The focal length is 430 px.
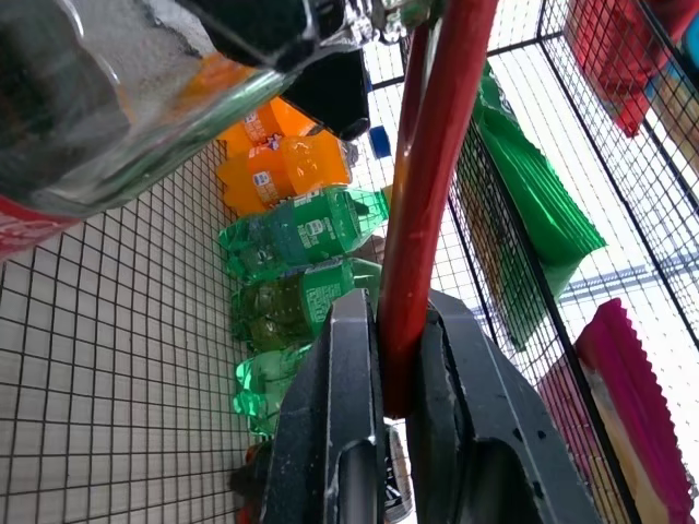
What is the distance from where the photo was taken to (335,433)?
0.06 metres

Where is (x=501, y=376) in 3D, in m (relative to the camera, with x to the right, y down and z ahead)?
(0.025, 0.018, 0.067)

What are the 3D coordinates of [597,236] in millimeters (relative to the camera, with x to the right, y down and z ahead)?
(101, -9, 170)

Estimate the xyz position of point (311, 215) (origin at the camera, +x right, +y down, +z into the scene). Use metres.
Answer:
(-0.028, -0.037, 0.367)

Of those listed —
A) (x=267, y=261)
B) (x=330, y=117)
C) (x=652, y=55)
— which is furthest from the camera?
(x=267, y=261)

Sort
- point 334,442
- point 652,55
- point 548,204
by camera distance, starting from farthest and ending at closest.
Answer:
point 652,55 → point 548,204 → point 334,442

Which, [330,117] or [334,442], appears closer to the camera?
[334,442]

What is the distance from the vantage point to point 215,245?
1.273ft

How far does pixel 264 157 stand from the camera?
1.345 ft

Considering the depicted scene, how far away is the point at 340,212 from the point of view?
36.9cm

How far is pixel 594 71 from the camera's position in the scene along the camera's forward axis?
15.50 inches

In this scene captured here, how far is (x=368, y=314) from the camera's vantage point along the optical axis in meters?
0.08

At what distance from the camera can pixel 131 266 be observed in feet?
0.86

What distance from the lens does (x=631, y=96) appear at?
345mm

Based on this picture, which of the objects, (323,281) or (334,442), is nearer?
(334,442)

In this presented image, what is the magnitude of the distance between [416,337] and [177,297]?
0.883 ft

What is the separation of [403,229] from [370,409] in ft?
0.09

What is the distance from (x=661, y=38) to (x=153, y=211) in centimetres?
35.6

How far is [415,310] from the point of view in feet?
0.23

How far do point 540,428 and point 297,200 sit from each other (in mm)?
336

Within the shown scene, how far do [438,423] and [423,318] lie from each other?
17 millimetres

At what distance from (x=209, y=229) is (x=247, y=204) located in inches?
2.21

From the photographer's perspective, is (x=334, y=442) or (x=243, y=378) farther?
(x=243, y=378)
